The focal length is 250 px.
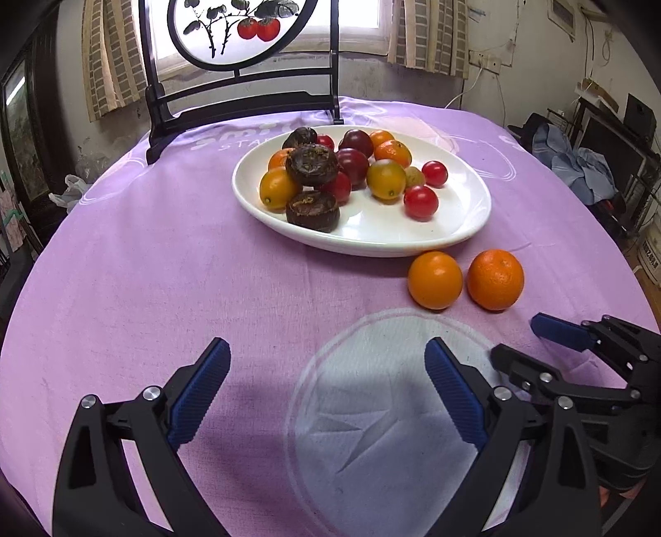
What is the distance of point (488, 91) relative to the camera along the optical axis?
79.4 centimetres

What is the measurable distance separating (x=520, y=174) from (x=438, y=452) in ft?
1.350

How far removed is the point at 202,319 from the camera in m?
0.159

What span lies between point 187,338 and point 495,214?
319 millimetres

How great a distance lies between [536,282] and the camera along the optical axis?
0.581ft

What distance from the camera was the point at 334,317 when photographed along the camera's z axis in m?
0.162

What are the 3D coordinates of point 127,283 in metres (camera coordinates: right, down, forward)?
(-0.178, 0.010, 0.175)

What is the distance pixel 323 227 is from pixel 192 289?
111 mm

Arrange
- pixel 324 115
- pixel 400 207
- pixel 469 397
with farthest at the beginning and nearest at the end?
1. pixel 324 115
2. pixel 400 207
3. pixel 469 397

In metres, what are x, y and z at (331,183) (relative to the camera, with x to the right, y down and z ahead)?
(0.004, -0.076, 0.208)

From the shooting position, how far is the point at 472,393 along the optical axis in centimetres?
7.1

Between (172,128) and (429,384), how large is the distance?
0.563m

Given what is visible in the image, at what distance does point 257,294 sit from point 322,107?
0.385 m

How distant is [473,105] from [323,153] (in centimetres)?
119.3

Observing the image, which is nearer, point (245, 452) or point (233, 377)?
point (245, 452)

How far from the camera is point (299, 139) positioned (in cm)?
26.6

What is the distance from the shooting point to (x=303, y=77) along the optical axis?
2.655 ft

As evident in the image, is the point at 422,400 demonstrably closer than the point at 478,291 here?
Yes

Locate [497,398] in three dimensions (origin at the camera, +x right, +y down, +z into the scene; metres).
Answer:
(0.057, 0.043, 0.063)

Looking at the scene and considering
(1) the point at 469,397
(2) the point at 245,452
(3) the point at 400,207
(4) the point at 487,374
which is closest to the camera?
(1) the point at 469,397

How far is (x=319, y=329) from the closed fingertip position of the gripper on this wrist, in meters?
0.026

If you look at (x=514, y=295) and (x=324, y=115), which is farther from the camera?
(x=324, y=115)

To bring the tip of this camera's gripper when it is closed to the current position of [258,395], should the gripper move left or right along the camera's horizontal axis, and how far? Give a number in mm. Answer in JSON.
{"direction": "left", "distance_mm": 38}

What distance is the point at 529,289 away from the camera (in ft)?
0.567

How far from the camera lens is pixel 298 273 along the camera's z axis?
0.602ft

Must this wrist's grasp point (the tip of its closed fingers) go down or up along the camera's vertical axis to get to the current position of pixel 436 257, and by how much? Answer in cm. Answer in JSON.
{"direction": "up", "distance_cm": 4.4}

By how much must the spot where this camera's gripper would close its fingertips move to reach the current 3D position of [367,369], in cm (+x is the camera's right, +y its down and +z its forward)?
(2.4, 2.2, 0.9)
